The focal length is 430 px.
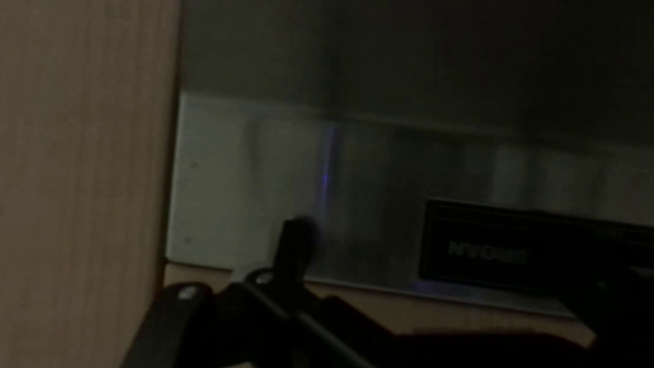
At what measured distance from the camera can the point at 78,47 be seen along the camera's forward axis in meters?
0.169

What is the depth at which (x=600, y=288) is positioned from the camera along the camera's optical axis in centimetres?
12.1

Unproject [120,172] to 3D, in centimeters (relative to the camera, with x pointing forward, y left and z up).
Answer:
(16.8, 7.9, 0.4)

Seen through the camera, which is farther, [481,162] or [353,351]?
[481,162]

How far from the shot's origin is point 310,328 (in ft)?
0.288

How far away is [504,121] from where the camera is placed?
15.1cm

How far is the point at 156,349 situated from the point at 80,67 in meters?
0.128

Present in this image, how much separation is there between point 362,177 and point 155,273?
87mm

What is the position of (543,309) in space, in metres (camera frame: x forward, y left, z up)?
(0.153, -0.079, -0.046)

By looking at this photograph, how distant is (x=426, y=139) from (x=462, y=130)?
13 millimetres

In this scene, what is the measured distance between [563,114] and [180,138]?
0.452ft

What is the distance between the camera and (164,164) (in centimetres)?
16.6

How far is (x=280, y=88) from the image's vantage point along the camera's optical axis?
0.156m

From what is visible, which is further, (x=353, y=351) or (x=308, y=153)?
(x=308, y=153)

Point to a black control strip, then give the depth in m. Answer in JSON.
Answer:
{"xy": [474, 246], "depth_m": 0.154}

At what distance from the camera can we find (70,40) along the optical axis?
170 mm

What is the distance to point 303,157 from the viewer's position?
0.526 feet

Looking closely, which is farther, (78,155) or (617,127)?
(78,155)
